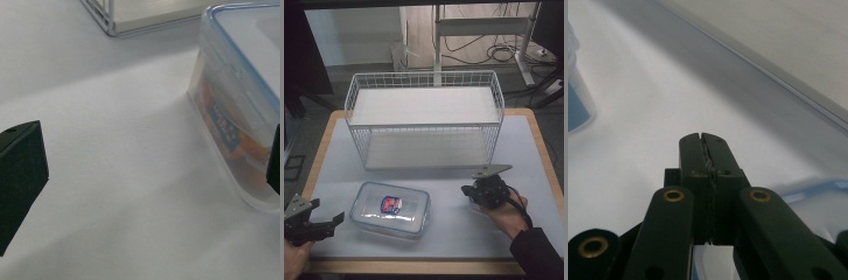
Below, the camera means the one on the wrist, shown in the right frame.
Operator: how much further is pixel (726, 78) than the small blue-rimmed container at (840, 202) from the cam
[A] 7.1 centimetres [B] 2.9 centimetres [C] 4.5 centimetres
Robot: [C]
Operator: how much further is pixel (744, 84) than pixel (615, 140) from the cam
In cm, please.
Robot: 2.9 centimetres.
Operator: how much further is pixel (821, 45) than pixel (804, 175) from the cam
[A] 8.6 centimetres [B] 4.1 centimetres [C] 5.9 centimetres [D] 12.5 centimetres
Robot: [B]
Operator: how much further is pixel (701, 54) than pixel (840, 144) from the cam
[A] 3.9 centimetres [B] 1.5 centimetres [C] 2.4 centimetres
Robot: [A]
